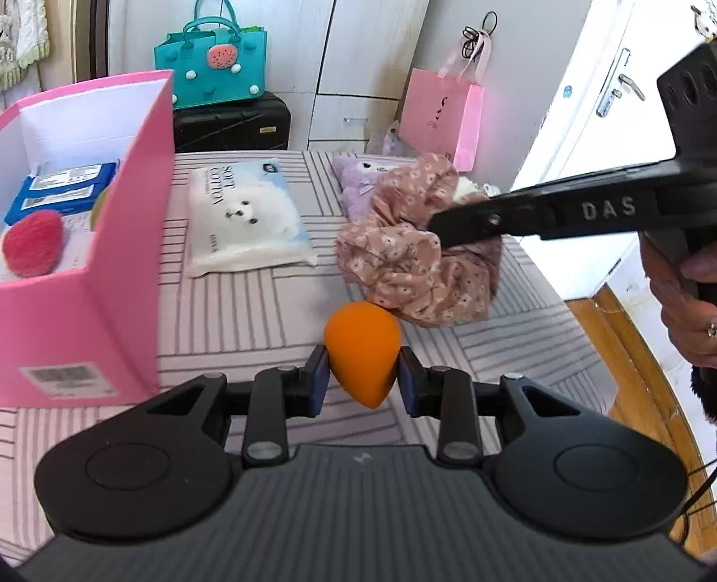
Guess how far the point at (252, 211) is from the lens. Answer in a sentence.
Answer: From the look of it, the point at (252, 211) is 10.4 inches from the camera.
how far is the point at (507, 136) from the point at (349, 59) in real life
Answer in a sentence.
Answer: A straight line from the point at (349, 59) to the point at (507, 136) would be 23.8 inches long.
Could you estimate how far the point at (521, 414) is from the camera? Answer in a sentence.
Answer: The estimated depth of the point at (521, 414) from the camera is 2.8 inches.
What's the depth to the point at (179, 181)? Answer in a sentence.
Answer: From where the picture was taken, the point at (179, 181) is about 11.9 inches away.
